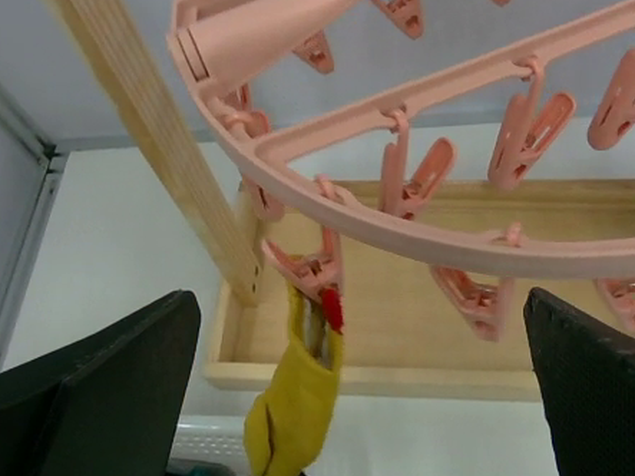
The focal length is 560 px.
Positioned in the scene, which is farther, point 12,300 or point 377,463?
point 12,300

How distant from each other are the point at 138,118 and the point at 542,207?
0.465 m

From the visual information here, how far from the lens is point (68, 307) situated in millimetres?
688

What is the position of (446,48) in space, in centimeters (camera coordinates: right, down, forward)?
(15.6, -23.0, 66.5)

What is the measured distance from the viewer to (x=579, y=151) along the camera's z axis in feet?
2.247

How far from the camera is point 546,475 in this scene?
0.514 metres

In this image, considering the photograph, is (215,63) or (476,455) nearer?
(215,63)

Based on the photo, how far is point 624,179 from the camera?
0.597m

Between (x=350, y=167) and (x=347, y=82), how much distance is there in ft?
0.359

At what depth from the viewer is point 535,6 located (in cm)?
60.8

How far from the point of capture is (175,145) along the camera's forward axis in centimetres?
42.3

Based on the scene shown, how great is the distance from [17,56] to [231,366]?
47.6 cm

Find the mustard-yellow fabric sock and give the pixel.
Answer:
(295, 405)

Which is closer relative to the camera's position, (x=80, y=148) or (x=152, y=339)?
(x=152, y=339)

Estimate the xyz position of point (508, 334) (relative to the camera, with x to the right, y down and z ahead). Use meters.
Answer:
(0.202, 0.102, 0.581)

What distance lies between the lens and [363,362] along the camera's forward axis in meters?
0.593

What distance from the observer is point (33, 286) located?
0.711 metres

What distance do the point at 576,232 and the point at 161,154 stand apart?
467mm

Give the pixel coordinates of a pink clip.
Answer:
(318, 275)
